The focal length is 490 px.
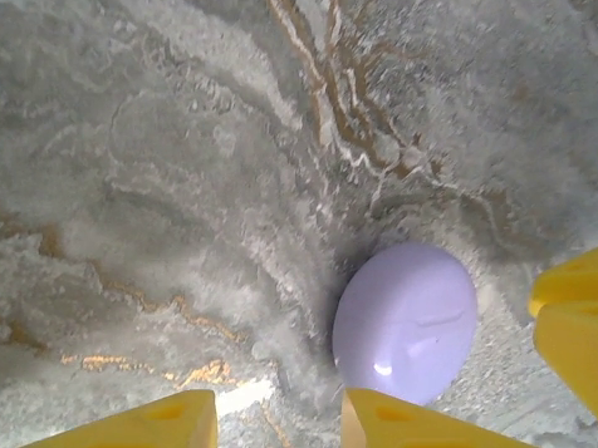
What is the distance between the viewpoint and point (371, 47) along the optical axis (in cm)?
13.7

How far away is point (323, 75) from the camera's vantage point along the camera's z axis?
13.0 centimetres

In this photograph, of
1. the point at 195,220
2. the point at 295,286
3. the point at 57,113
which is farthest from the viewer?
the point at 295,286

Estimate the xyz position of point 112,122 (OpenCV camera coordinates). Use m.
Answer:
(-0.039, -0.021, 0.100)

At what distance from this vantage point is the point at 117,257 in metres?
0.106

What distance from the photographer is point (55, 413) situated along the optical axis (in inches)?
4.08

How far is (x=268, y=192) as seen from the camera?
0.126 m

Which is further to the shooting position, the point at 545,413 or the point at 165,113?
the point at 545,413

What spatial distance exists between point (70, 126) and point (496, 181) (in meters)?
0.146

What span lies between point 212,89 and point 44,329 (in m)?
0.064

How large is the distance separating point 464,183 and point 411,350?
0.066 meters

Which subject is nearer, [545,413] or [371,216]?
[371,216]

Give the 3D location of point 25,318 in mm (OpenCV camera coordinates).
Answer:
(-56, 19, 97)

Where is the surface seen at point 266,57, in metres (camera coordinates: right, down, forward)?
(-0.008, -0.040, 0.119)

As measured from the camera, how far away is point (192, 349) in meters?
0.122

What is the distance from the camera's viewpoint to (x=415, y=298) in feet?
0.442

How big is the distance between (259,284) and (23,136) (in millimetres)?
66

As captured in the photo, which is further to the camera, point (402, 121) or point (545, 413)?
point (545, 413)

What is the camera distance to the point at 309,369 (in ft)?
0.481

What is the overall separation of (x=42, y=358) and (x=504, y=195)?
6.37 inches

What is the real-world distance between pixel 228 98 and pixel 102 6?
3.3 cm

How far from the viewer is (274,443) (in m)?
0.144

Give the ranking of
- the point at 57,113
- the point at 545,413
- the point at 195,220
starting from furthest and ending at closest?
the point at 545,413 > the point at 195,220 > the point at 57,113
